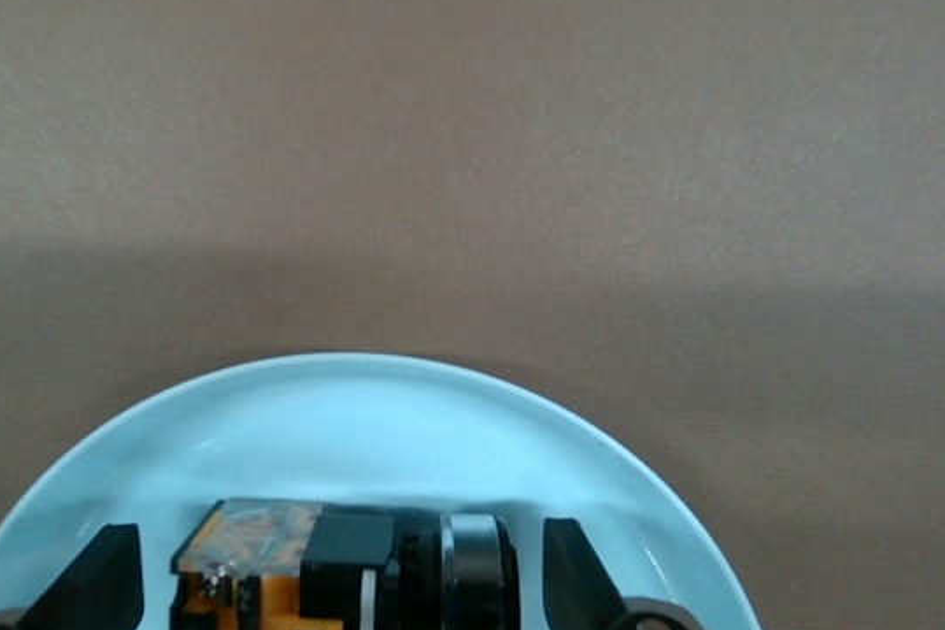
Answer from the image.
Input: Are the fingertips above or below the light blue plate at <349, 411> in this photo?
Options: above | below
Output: below
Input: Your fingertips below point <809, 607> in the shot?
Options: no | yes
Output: no
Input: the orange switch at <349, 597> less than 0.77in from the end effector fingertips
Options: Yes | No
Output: No
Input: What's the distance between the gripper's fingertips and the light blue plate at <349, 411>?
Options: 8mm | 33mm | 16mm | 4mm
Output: 33mm
